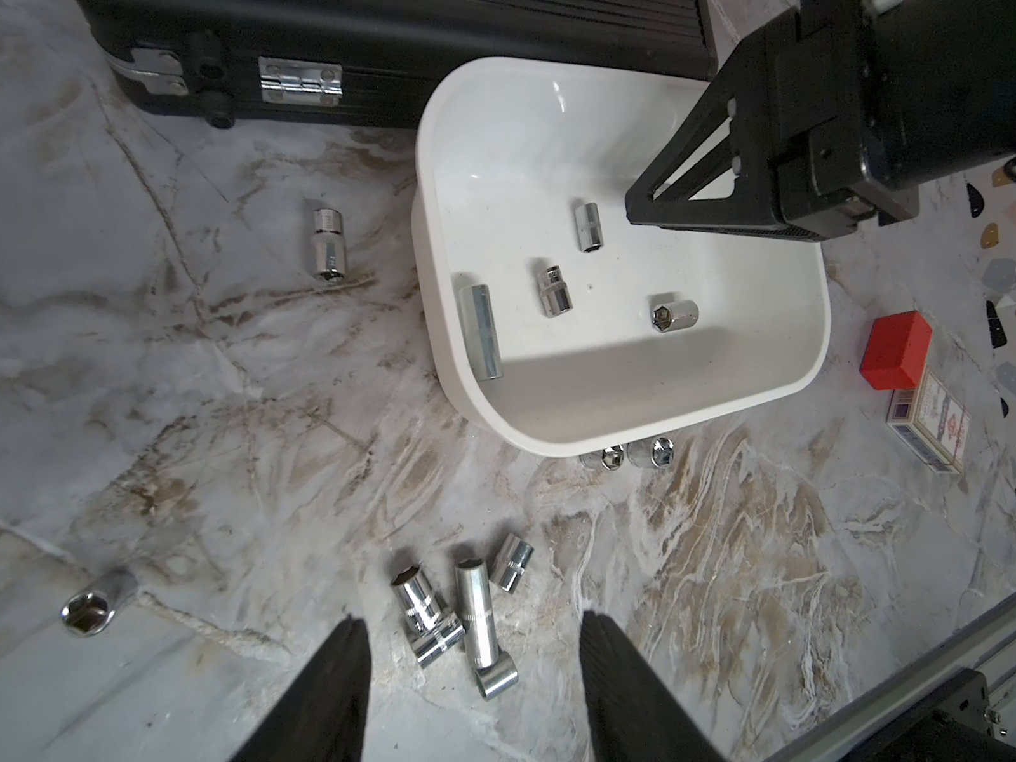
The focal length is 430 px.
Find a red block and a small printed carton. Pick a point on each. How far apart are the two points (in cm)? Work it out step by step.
Red block: at (894, 348), depth ≈ 36.3 cm
Small printed carton: at (931, 423), depth ≈ 37.9 cm
Gap in the image plane ≈ 7.7 cm
Depth gap = 37.9 - 36.3 = 1.6 cm
Distance = √(gap in the image plane² + depth gap²) = √(7.7² + 1.6²) = 7.9 cm
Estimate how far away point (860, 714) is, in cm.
34.2
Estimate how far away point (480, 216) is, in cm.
24.5
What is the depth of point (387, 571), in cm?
21.5
